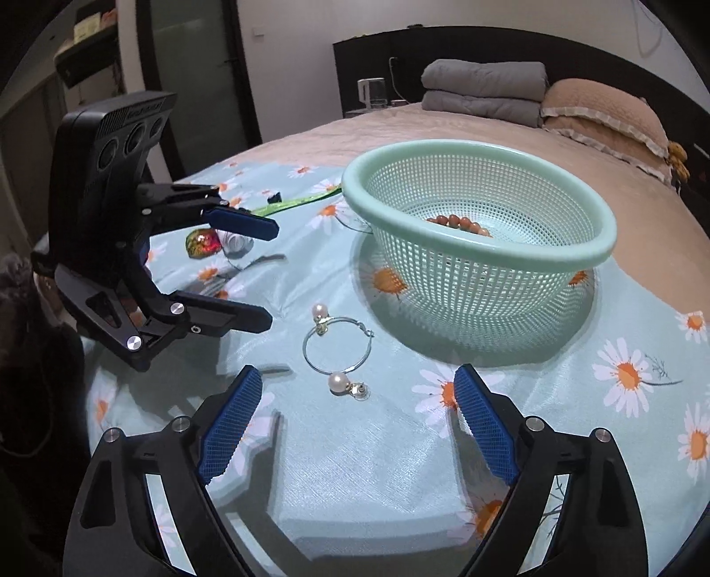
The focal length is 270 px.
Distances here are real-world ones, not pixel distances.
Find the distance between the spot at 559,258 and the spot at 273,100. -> 210.0 cm.
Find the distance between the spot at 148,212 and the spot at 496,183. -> 30.7 cm.
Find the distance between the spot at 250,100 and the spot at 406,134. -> 151.8 cm.
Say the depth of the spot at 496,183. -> 24.0 cm.
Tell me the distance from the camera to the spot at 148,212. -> 13.6 cm.
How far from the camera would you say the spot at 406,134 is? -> 56.7 cm.
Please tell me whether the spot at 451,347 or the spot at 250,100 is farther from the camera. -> The spot at 250,100.
